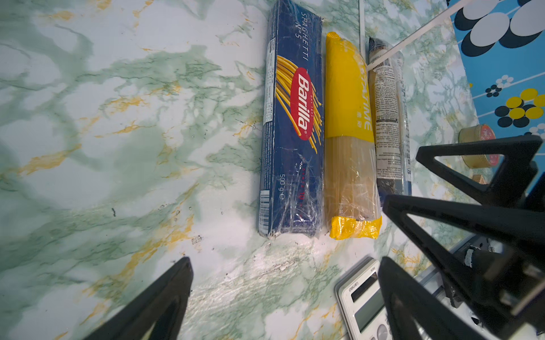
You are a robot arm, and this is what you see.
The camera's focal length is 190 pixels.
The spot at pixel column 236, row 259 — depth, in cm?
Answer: 19.6 cm
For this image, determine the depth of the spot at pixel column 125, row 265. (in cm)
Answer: 15.7 cm
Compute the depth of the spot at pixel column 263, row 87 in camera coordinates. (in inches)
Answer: 9.5 in
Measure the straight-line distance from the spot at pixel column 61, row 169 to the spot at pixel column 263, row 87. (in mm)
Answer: 198 mm
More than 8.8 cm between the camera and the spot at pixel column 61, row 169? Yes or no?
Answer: yes
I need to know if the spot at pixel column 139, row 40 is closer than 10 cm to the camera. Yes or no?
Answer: no
